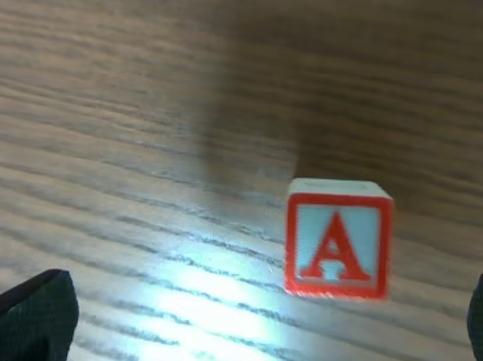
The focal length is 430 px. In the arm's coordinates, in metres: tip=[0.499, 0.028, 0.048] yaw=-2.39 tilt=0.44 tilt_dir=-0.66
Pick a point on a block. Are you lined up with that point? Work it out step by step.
Block: pixel (339, 210)
Where the gripper would land: (277, 234)
Error right in the picture ≈ 0.018 m
Error up in the picture ≈ 0.015 m
Picture right, in the arm's axes = (cos(yaw), sin(yaw)) = (cos(-2.39), sin(-2.39)) = (-0.731, -0.683)
Picture up, in the arm's axes = (-sin(yaw), cos(yaw)) = (0.683, -0.731)
Move = error right · picture right + error up · picture up = 0.018 · (-0.731, -0.683) + 0.015 · (0.683, -0.731) = (-0.003, -0.023) m
Goal = tip + move = (0.499, 0.028) + (-0.003, -0.023) = (0.496, 0.005) m
Length of the move = √((-0.003)² + (-0.023)²) = 0.023 m
Lined up (within 0.02 m)? 0.023 ≥ 0.02, so no
